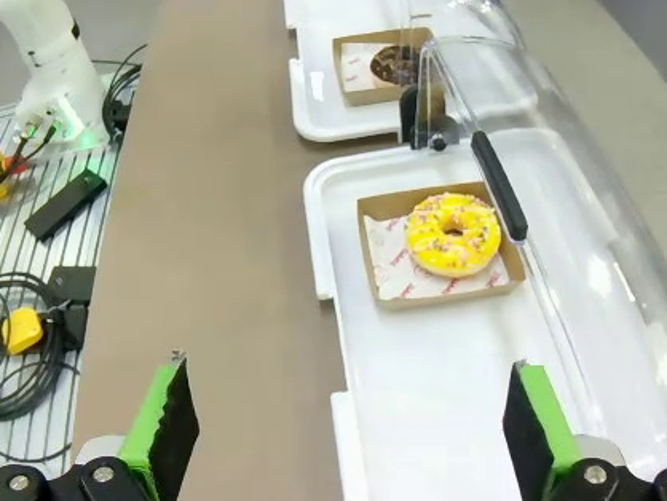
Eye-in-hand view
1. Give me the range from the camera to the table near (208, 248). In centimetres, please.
62.3 centimetres
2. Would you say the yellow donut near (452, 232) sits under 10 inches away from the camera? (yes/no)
no
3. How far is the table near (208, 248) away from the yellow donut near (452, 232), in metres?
0.261 metres
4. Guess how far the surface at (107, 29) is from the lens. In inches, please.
102.4 inches
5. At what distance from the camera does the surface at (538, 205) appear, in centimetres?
37.9 centimetres
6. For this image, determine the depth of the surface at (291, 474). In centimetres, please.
46.3 centimetres
